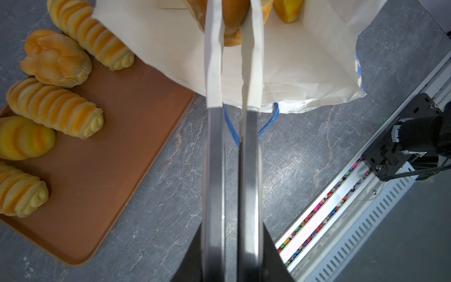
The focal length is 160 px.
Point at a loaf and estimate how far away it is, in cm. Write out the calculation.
Position in the image: (54, 107)
Endpoints: (48, 127), (62, 88)
Apparent span = sqrt((62 - 48)**2 + (127 - 88)**2) = 41 px
Actual span ~ 6.6 cm
Distance from the camera = focal length * actual span / apparent span = 160 * 6.6 / 41 = 25.8 cm
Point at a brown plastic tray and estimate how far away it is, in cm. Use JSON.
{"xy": [93, 171], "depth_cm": 29.4}
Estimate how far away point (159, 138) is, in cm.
30.6
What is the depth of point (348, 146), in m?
0.335
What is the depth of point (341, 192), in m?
0.332
